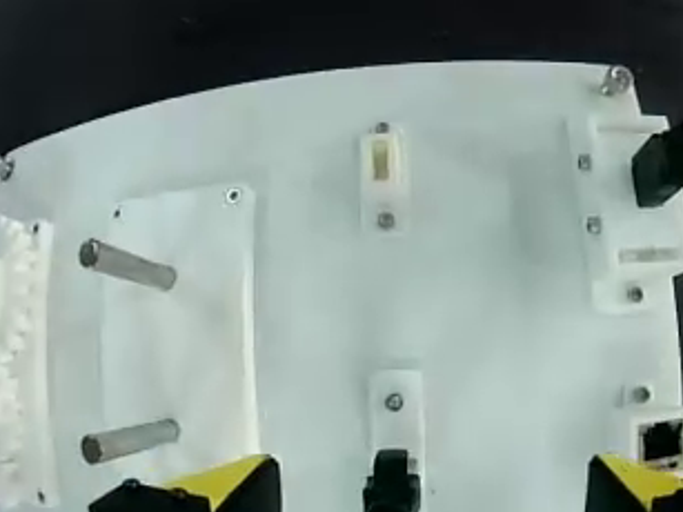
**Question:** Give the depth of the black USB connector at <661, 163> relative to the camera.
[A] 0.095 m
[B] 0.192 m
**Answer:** [A]

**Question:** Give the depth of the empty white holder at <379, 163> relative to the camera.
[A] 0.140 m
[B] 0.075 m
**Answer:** [A]

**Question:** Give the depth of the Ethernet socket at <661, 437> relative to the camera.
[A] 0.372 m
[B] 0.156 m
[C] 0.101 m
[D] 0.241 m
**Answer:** [C]

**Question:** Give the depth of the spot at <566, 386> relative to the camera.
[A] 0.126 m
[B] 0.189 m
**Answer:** [A]

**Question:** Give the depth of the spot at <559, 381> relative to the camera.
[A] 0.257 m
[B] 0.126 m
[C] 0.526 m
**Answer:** [B]

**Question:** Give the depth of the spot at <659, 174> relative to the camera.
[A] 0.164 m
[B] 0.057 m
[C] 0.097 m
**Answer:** [C]

